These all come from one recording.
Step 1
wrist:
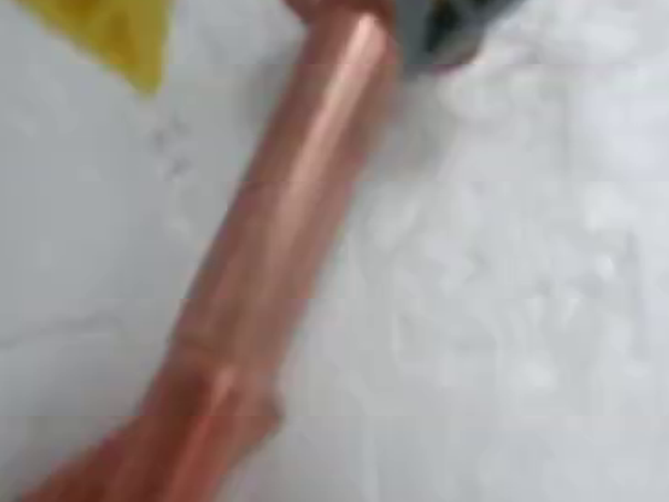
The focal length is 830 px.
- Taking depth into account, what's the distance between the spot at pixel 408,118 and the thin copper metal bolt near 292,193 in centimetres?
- ~4.7 centimetres
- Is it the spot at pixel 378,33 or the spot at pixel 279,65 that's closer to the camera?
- the spot at pixel 378,33
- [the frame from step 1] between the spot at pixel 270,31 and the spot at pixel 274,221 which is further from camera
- the spot at pixel 270,31
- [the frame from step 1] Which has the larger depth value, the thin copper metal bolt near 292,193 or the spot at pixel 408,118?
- the spot at pixel 408,118
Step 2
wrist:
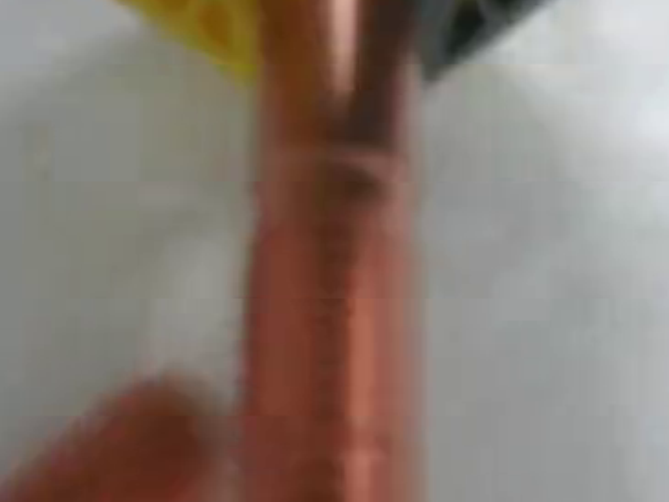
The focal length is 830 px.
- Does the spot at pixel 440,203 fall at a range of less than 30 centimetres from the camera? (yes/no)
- yes
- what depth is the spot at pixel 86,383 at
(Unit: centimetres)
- ~14.0 centimetres
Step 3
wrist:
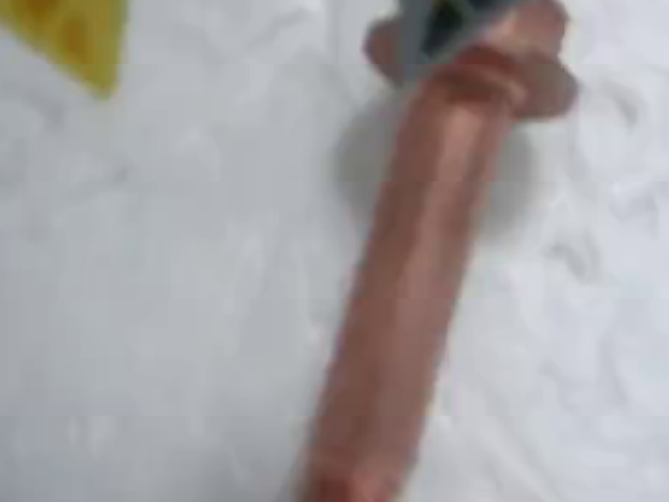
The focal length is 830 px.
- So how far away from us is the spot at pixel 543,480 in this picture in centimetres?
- ~18.0 centimetres
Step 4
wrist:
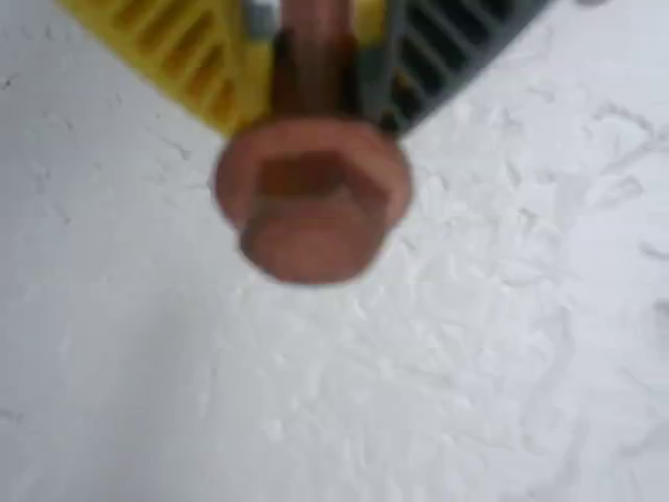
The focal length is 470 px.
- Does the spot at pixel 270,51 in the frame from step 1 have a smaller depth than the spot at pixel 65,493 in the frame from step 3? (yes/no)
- yes
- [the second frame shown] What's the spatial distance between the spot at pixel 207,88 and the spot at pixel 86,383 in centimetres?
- ~5.5 centimetres
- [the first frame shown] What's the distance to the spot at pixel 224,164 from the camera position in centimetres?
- ~16.7 centimetres
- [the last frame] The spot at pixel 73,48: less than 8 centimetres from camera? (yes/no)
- no
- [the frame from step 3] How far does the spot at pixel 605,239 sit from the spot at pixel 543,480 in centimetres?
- ~5.4 centimetres
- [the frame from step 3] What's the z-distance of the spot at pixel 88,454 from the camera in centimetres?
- ~18.5 centimetres
